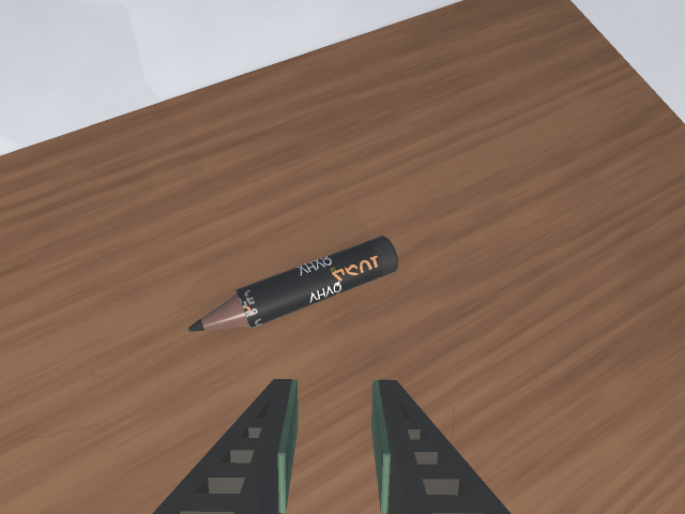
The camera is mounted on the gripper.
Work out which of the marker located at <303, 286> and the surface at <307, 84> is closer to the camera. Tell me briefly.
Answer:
The marker located at <303, 286> is closer.
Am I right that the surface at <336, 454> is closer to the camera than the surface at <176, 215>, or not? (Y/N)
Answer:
Y
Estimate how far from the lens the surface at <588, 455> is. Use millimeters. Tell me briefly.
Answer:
Roughly 187mm.
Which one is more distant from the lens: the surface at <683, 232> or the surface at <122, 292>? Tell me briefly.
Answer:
Looks like the surface at <683, 232>.
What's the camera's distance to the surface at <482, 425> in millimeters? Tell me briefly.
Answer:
I'd estimate 187mm.
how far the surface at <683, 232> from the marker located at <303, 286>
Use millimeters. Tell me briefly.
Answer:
They're about 200mm apart.
